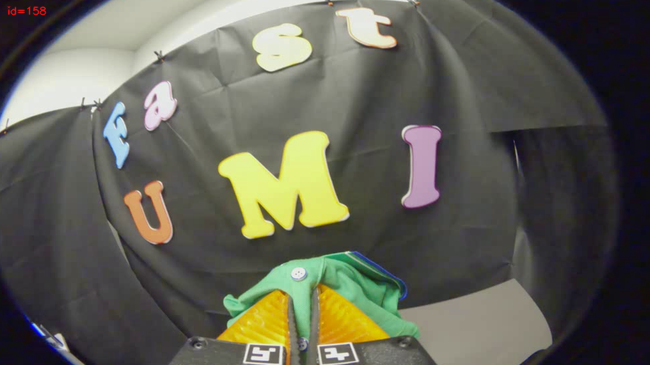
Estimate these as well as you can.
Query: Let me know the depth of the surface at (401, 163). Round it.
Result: About 61 cm
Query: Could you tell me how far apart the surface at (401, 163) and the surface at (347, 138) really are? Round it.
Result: About 18 cm
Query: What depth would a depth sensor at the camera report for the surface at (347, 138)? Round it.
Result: About 60 cm
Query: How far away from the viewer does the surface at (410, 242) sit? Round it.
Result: About 65 cm
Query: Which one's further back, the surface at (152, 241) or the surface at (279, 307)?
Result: The surface at (152, 241)
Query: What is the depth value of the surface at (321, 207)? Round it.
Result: About 64 cm
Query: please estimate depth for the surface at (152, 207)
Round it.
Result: About 68 cm
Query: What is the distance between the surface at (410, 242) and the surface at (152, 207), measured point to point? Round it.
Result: About 102 cm
